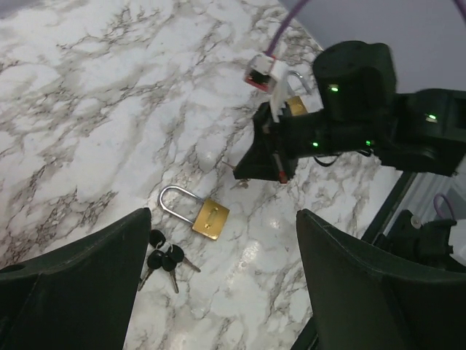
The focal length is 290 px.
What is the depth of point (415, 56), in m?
0.588
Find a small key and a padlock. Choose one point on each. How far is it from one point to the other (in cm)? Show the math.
Small key: pixel (157, 240), depth ≈ 42.7 cm
Padlock: pixel (209, 222), depth ≈ 45.8 cm
Offset in the image plane ≈ 7.8 cm
Depth offset = 45.8 - 42.7 = 3.1 cm
Straight-line distance = √(offset in the image plane² + depth offset²) = √(7.8² + 3.1²) = 8.4 cm
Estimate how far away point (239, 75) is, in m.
0.570
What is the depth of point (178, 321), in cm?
42.1
